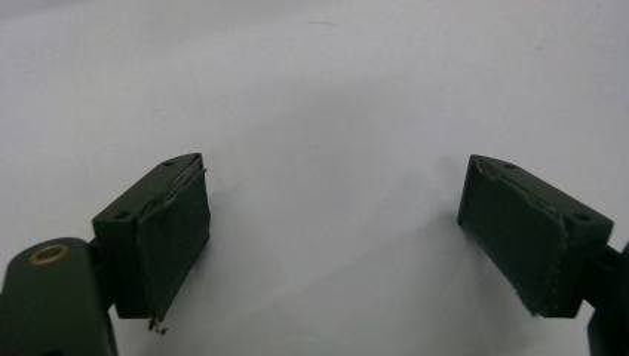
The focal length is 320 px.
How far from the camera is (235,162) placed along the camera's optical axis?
0.11 meters

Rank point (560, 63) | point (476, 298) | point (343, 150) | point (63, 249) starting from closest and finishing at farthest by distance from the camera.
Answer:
point (63, 249) → point (476, 298) → point (343, 150) → point (560, 63)

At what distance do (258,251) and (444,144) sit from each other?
0.251 ft

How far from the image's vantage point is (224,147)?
0.12m

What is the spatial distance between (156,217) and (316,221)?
0.05 metres

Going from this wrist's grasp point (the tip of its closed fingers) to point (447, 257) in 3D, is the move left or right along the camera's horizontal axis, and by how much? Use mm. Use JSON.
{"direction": "right", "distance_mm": 31}

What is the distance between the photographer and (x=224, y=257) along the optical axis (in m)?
0.10

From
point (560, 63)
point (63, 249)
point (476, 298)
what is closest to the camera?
point (63, 249)

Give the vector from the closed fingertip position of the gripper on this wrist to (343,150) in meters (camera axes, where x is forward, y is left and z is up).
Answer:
(0.006, -0.001, 0.012)

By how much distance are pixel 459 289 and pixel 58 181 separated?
0.14 meters

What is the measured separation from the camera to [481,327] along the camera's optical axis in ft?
0.30

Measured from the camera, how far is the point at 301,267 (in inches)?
3.86

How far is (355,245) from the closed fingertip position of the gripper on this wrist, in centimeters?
2.2

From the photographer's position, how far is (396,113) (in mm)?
125

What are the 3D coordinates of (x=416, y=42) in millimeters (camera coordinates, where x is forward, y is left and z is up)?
(144, -45, 61)

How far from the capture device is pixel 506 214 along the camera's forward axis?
0.07 metres

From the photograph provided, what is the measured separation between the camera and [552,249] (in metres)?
0.06

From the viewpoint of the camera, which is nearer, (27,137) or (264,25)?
(27,137)

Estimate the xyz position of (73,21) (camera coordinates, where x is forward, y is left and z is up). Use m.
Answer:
(0.146, 0.111, 0.072)

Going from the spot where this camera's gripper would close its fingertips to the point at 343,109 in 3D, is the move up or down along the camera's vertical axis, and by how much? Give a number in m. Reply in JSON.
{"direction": "up", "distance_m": 0.029}

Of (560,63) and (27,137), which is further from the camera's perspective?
(560,63)

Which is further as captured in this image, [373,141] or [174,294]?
[373,141]

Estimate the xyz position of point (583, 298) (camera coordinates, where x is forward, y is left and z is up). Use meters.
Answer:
(0.064, -0.054, -0.024)

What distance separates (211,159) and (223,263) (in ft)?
0.12

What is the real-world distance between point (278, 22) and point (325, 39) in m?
0.02

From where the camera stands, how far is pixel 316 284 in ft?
0.32

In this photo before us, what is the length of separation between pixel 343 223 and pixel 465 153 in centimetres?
5.3
